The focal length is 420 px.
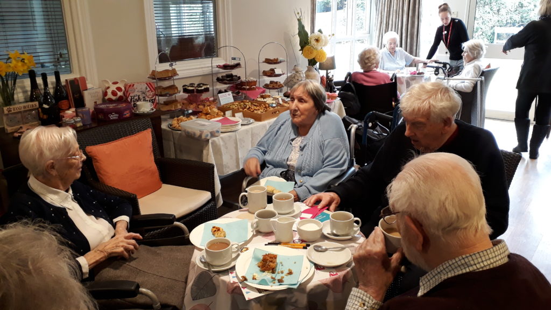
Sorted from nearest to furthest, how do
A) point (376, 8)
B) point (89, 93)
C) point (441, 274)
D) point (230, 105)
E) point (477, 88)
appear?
point (441, 274)
point (89, 93)
point (230, 105)
point (477, 88)
point (376, 8)

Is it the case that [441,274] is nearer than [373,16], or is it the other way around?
[441,274]

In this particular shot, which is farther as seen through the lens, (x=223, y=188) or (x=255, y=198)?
(x=223, y=188)

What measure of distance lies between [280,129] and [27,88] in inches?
69.6

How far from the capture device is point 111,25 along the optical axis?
330 centimetres

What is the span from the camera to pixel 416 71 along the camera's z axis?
528 cm

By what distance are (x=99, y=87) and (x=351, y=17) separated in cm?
483

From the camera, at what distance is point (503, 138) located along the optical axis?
5398 millimetres

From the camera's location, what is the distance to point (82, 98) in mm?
3016

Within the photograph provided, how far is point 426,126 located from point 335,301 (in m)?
0.89

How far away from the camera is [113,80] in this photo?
11.1ft

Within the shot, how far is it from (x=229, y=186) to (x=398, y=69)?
358 cm

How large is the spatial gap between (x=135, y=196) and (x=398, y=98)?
3021mm

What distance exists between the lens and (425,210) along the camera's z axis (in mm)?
1027

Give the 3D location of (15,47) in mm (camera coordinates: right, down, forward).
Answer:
(-1790, -744, 2877)

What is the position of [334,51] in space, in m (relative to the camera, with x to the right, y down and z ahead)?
(0.95, -1.66, 6.72)

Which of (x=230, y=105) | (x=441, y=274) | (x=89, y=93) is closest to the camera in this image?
(x=441, y=274)

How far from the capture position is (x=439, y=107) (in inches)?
71.0

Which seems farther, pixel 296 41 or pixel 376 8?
pixel 376 8

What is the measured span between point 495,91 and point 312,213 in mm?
5901

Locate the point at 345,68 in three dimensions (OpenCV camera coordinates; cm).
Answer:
(120, -149, 715)

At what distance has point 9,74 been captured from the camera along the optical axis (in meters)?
2.69

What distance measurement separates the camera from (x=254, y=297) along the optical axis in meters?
1.27
